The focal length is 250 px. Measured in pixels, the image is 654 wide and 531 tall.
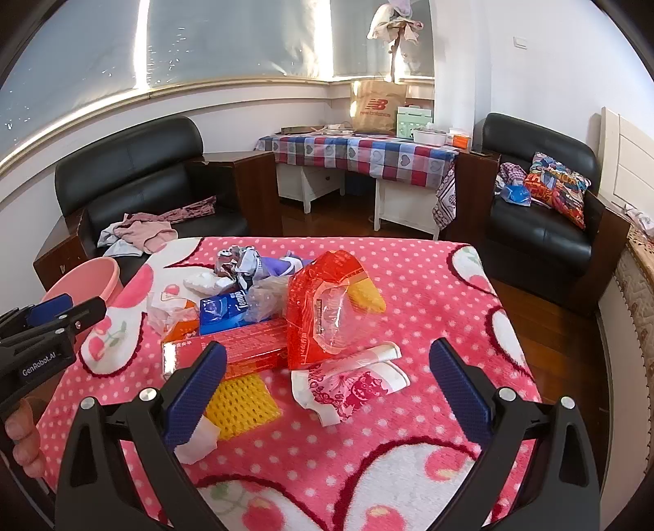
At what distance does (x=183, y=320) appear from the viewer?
0.213 m

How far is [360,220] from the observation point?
1.569 metres

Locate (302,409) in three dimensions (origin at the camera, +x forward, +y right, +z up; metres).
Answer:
(0.178, -0.020, -0.112)

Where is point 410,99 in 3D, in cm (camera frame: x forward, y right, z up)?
(146.9, 60.0, 124.1)

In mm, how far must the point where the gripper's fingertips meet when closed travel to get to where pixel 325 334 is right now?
79

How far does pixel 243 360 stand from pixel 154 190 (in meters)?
1.094

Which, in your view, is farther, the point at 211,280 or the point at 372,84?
the point at 372,84

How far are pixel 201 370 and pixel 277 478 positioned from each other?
11.7 centimetres

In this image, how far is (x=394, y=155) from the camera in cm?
108.4

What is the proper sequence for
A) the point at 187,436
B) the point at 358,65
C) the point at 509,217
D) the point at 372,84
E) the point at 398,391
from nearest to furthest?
the point at 187,436
the point at 398,391
the point at 509,217
the point at 372,84
the point at 358,65

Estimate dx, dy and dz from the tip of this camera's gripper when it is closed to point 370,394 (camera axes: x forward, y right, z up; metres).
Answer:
(0.042, 0.031, -0.058)

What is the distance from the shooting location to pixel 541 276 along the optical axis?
32.49 inches

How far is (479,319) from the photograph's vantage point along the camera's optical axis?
226 millimetres

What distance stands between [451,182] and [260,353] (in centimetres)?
104.7

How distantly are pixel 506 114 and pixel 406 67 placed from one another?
0.790 meters

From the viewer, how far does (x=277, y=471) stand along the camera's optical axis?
13.4cm

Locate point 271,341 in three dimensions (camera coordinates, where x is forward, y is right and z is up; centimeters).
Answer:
(19.9, -4.7, -6.0)

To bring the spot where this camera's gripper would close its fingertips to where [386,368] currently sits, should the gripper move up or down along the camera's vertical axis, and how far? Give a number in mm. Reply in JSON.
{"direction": "down", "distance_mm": 45}

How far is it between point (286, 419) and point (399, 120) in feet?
5.067

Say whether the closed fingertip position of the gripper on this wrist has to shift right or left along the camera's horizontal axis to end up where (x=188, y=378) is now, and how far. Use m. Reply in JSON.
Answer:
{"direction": "left", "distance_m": 0.053}

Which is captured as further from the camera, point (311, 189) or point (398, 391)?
point (311, 189)

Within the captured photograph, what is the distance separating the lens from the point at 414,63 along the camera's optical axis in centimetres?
128.2

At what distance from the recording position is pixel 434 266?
303 millimetres

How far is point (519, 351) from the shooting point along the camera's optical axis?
186 mm

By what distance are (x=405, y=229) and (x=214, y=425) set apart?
1430 millimetres

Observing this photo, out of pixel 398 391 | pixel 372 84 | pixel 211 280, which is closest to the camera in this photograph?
pixel 398 391
